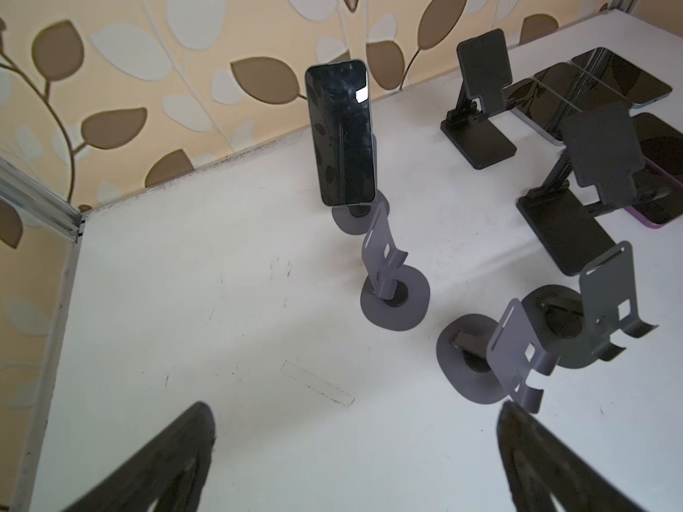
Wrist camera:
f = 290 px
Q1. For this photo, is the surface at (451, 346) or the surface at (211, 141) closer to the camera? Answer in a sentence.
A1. When the surface at (451, 346) and the surface at (211, 141) are compared by distance to the camera, the closer is the surface at (451, 346).

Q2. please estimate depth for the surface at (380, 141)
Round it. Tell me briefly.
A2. The surface at (380, 141) is at a depth of 49 cm.

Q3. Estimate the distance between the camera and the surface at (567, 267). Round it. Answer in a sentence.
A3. In camera coordinates, the surface at (567, 267) has a depth of 32 cm.

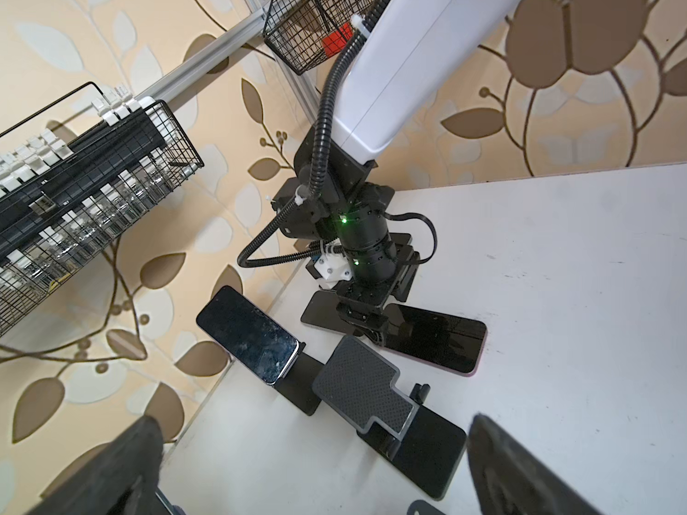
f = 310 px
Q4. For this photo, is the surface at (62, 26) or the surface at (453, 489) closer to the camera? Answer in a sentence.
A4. When the surface at (62, 26) and the surface at (453, 489) are compared by distance to the camera, the closer is the surface at (453, 489).

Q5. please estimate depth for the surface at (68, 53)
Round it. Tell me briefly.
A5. The surface at (68, 53) is at a depth of 41 cm.

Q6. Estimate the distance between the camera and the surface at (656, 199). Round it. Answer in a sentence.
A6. In camera coordinates, the surface at (656, 199) has a depth of 42 cm.

